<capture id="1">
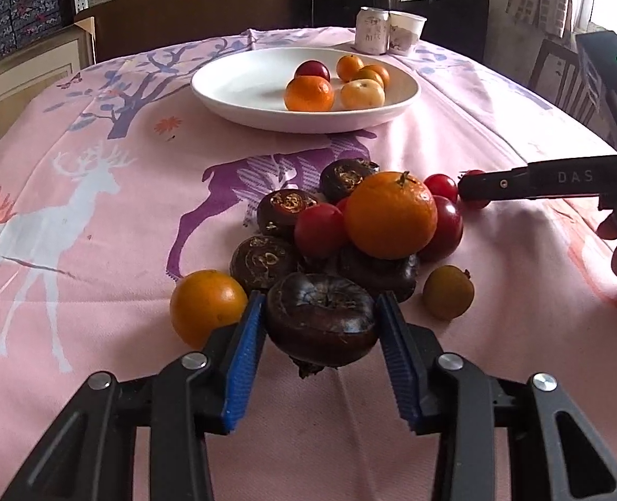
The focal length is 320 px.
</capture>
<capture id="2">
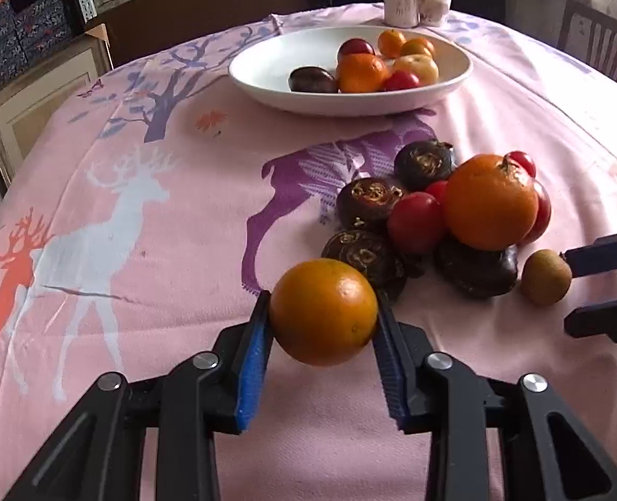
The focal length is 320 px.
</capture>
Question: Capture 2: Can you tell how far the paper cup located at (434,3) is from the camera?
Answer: approximately 425 mm

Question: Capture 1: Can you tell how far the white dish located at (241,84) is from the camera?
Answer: approximately 354 mm

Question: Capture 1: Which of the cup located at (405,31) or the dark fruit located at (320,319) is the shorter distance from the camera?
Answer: the dark fruit

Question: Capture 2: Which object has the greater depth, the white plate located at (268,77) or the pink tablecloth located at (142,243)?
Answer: the white plate

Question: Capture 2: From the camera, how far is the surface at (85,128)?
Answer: approximately 338 mm

